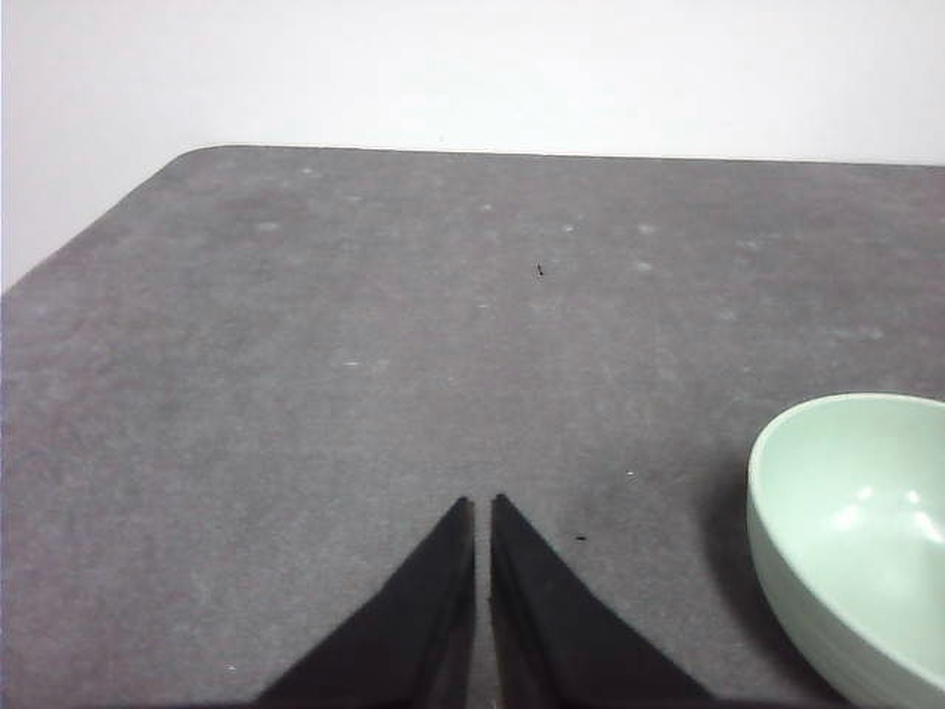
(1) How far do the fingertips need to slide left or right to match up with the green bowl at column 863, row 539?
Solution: Right by 6 inches
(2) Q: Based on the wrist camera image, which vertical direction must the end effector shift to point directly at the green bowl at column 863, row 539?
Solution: Down
